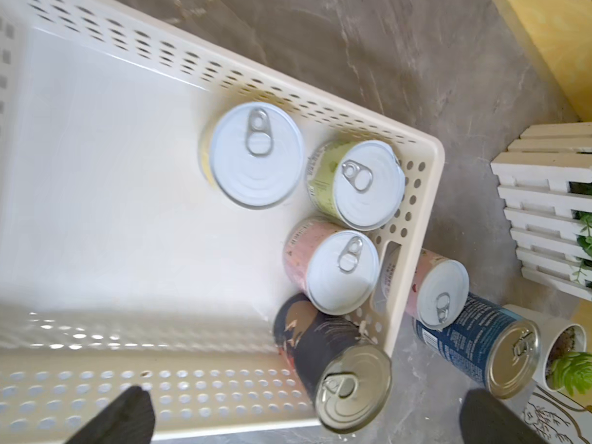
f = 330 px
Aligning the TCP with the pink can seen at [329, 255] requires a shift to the right.
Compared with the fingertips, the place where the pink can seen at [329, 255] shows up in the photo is higher.
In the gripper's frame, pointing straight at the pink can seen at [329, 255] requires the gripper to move down.
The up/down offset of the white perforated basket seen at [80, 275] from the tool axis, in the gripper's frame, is 2.7 in down.
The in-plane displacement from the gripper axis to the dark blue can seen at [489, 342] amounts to 7.7 in to the right and 6.7 in down.
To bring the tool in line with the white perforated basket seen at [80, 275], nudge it left.
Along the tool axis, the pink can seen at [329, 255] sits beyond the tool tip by 7.3 in.
